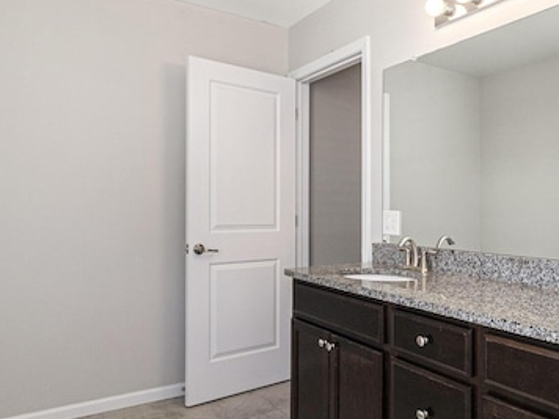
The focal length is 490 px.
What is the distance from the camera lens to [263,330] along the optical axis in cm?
310

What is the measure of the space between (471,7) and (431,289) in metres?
1.19

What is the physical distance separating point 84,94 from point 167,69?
496 millimetres

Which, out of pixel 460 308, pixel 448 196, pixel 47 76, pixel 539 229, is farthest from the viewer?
pixel 47 76

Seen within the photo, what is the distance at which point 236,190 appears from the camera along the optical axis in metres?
3.02

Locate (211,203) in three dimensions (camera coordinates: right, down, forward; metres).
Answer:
(-0.39, -0.03, 2.92)

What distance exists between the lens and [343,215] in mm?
3627

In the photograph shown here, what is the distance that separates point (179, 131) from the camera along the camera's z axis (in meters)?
3.05

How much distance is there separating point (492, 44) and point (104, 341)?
2.49 m

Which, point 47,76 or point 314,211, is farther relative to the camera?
point 314,211

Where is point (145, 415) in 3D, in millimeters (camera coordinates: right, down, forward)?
(-728, 1141, 2755)

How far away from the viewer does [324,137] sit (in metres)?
3.47

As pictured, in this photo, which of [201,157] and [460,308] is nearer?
[460,308]

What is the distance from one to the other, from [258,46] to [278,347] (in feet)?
6.55

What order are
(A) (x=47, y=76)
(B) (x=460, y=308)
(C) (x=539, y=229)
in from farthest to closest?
(A) (x=47, y=76)
(C) (x=539, y=229)
(B) (x=460, y=308)

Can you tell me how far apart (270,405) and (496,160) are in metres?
1.88

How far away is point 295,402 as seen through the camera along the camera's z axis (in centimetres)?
214

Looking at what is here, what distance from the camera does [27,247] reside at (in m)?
2.67

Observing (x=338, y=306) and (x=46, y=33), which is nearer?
(x=338, y=306)

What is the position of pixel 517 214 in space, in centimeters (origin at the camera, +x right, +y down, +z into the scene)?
(91, 2, 178)

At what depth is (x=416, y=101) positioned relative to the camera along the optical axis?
2275mm

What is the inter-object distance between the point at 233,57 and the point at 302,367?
2057 mm

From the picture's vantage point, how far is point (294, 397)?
2.16 metres
